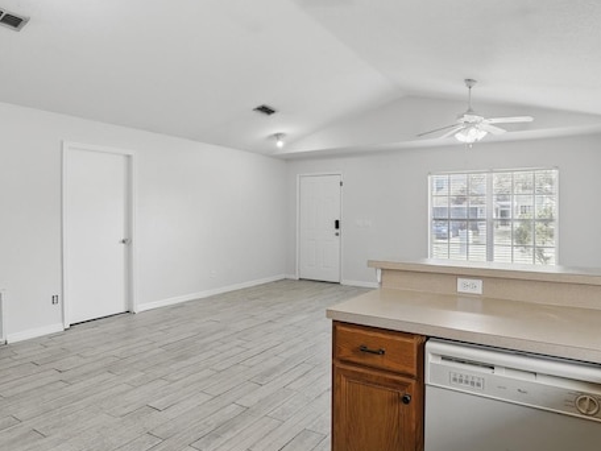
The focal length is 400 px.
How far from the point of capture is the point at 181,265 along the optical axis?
5.94 m

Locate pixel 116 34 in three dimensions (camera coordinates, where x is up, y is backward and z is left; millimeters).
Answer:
(1575, -3297, 1513)

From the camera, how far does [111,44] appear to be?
3417mm

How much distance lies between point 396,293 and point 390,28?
2.27 metres

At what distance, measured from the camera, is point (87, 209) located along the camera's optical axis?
4.86m

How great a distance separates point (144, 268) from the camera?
541cm

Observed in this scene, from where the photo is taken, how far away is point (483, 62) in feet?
11.6

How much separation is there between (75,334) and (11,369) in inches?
37.2

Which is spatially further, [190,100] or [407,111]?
[407,111]

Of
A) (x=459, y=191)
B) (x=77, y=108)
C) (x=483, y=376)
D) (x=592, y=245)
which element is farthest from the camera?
(x=459, y=191)

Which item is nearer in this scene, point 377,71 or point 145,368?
point 145,368

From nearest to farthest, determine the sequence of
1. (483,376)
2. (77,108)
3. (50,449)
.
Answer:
1. (483,376)
2. (50,449)
3. (77,108)

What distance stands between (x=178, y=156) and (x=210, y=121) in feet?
2.55

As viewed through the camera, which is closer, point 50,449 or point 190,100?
point 50,449

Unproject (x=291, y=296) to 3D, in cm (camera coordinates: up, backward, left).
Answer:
(-110, -633, 13)

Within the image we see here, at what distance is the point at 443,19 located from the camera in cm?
277

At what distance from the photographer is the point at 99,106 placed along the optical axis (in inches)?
175

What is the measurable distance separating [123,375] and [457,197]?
5173 millimetres

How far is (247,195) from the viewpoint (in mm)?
7053

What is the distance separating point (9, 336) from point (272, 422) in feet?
10.4

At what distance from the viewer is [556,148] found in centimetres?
542

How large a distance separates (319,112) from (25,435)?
190 inches

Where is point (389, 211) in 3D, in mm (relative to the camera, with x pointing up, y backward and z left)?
(244, -6802, -1539)
